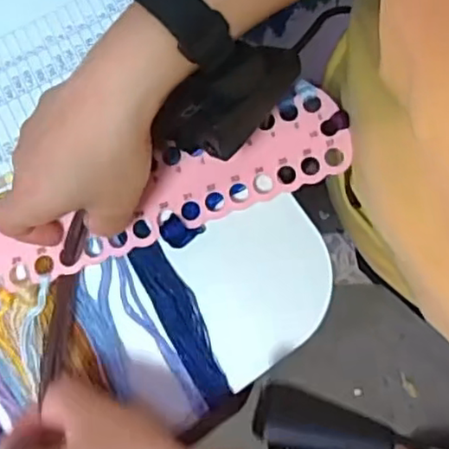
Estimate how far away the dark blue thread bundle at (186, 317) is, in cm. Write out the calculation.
Endpoints: (147, 247), (224, 402)
Physical size ≈ 10.3 cm
Apparent size = √((224 − 147)² + (402 − 247)²) = 173 px
Focal length ≈ 640 px
Distance from the camera = focal length × physical size / apparent size = 640 × 10.3 / 173 = 38.1 cm
